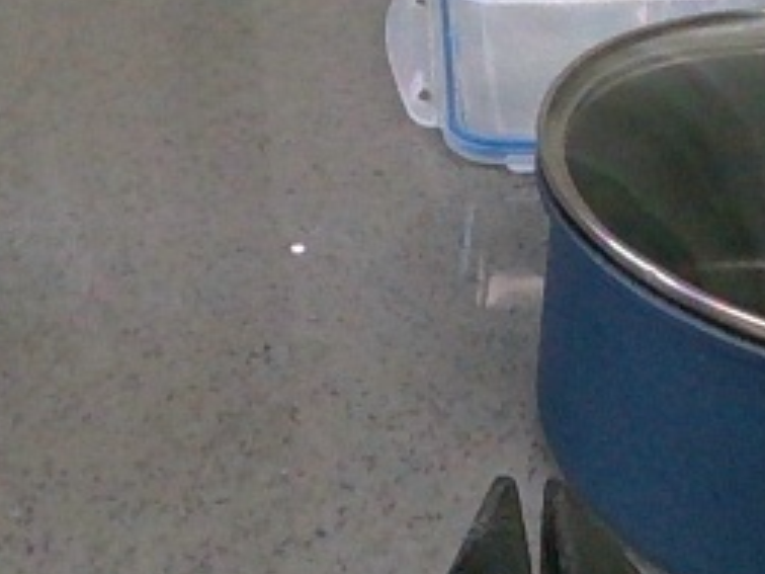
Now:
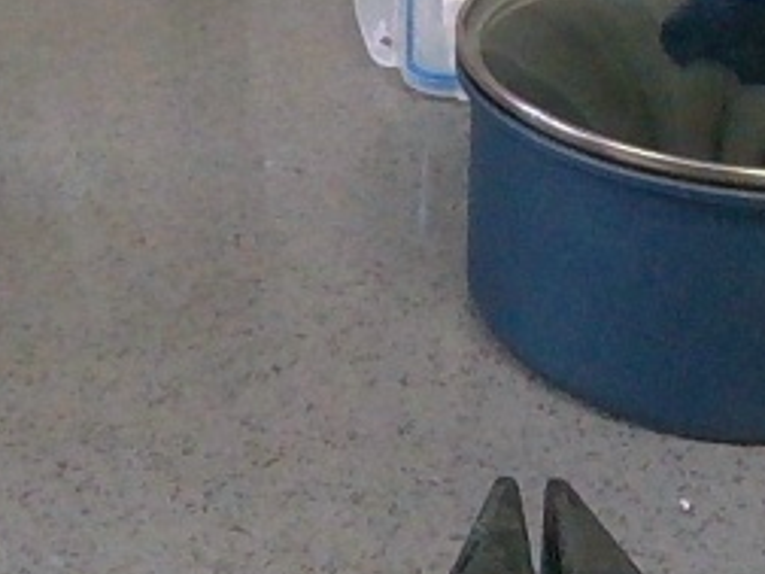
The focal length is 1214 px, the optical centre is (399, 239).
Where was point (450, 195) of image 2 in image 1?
[507, 293]
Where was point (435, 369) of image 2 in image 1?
hidden
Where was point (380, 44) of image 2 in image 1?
[418, 98]
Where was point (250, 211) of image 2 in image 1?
[279, 312]
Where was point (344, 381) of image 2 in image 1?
[401, 551]
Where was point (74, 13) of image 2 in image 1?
[73, 50]
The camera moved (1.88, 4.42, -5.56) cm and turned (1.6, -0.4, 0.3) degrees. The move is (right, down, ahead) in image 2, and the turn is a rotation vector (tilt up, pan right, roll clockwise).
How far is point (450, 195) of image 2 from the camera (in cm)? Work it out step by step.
In image 1: (507, 293)
Lens distortion: small
Without the rotation = (507, 293) rotated by (-1.6, 0.4, -0.3) degrees = (516, 326)
Disparity in y = 326 − 195 = 131 px
Pixels from centre = 326 − 239 = 87 px
Depth = (focal length × move down − pixels from centre × move ahead) ÷ disparity = (1214 × 4.42 − 87 × (-5.56)) ÷ 131 = (5365.88 − (-483.72)) ÷ 131 = 5849.6 ÷ 131 = 44.7 cm
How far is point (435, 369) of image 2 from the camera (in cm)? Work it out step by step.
In image 1: hidden, so can't triangulate
Depth by eye ≈ 35.8 cm
